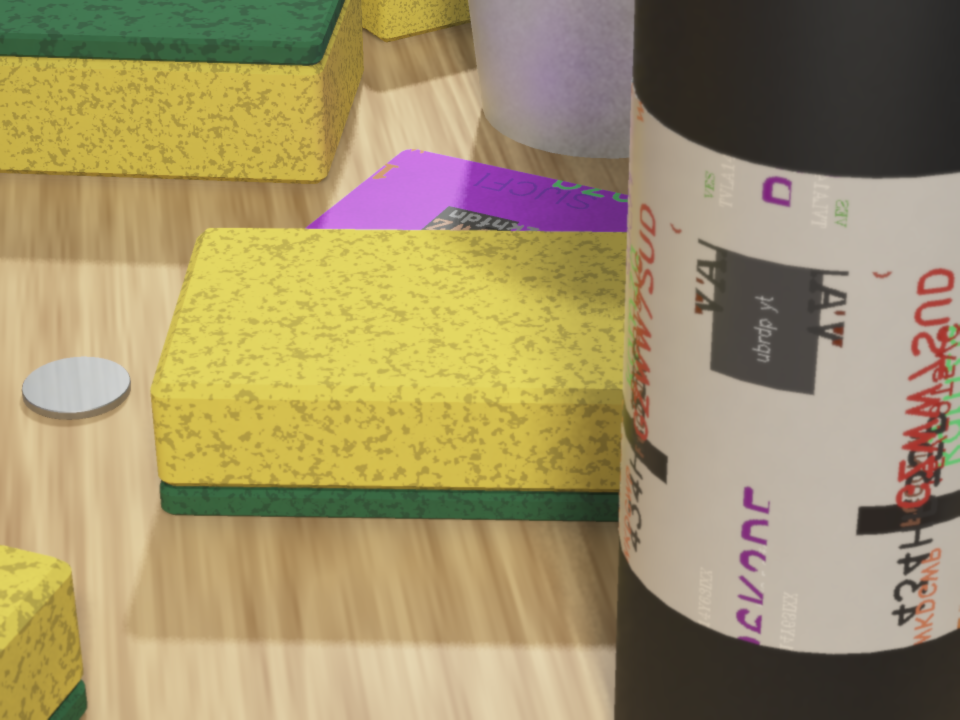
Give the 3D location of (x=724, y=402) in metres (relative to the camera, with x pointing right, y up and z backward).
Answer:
(0.033, -0.006, -0.313)

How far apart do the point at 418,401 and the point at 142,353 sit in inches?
3.57

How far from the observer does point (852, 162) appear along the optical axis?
289mm

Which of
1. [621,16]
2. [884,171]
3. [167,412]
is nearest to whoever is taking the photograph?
[884,171]

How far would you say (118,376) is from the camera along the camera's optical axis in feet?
1.539

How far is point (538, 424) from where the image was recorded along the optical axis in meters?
0.415

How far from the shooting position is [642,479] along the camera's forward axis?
1.097 ft

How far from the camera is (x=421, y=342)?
0.428m

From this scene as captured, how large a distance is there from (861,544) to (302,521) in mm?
139

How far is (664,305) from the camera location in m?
0.315

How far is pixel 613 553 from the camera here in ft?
1.371

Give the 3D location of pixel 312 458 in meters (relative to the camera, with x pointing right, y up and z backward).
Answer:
(-0.031, -0.018, -0.421)

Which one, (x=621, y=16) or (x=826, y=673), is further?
(x=621, y=16)

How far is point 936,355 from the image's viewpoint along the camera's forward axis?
0.304 meters

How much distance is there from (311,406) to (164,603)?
44mm

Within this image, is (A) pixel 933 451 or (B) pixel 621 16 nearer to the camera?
(A) pixel 933 451

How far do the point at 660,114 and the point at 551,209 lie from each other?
232 millimetres
